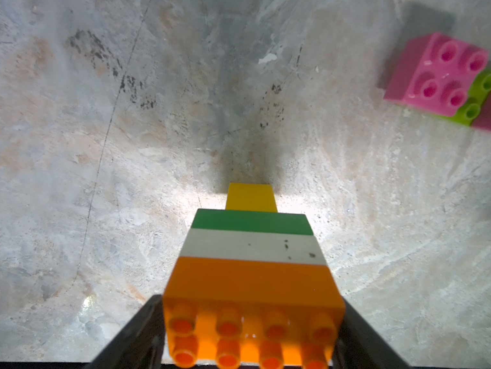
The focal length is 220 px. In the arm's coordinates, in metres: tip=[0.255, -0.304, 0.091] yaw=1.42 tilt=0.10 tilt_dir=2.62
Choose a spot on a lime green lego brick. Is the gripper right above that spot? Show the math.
Lime green lego brick: pixel (220, 220)
Going straight down, the gripper lands at: (246, 303)
Offset right in the picture ≈ -0.012 m
Offset up in the picture ≈ 0.021 m
Picture right, in the arm's axes = (cos(yaw), sin(yaw)) = (cos(1.42), sin(1.42)) = (0.150, 0.989)
Picture up, in the arm's axes = (-sin(yaw), cos(yaw)) = (-0.989, 0.150)
Move = offset right * picture right + offset up * picture up = -0.012 * (0.150, 0.989) + 0.021 * (-0.989, 0.150) = (-0.023, -0.009) m
New position = tip + move = (0.255, -0.304) + (-0.023, -0.009) = (0.232, -0.313) m
Distance to move = sqrt((-0.023)^2 + (-0.009)^2) = 0.025 m
Lined up (within 0.02 m)? 0.025 >= 0.02, so no
